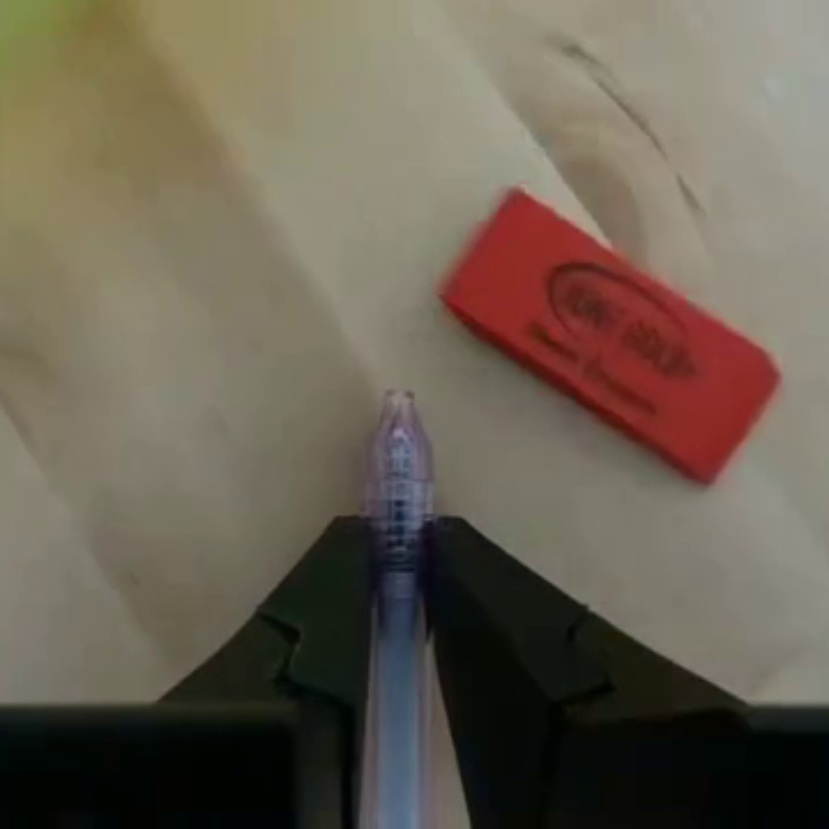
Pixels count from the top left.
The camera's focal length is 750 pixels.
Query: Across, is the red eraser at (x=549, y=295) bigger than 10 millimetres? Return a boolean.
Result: True
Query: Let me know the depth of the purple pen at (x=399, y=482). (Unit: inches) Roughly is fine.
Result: 4 inches, roughly.
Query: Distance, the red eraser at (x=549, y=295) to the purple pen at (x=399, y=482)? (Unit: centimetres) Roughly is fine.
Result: Just about 3 centimetres.
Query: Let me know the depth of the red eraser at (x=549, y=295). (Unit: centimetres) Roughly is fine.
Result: The red eraser at (x=549, y=295) sits about 11 centimetres away.
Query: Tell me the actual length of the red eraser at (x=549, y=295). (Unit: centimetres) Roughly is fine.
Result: Estimated 5 centimetres.
